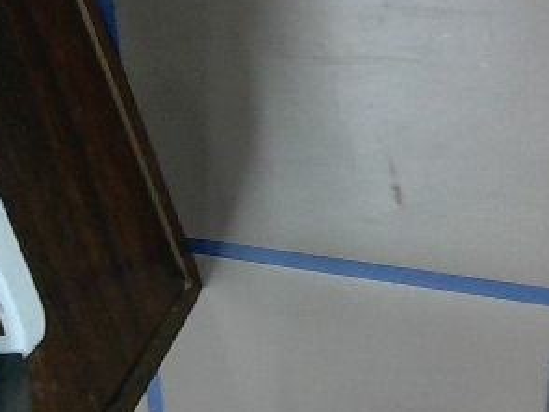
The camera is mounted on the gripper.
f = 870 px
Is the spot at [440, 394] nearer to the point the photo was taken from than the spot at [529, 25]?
no
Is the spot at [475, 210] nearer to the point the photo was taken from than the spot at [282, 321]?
yes
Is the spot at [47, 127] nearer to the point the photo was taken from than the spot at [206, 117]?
yes
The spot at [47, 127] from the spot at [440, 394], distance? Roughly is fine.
around 24 cm
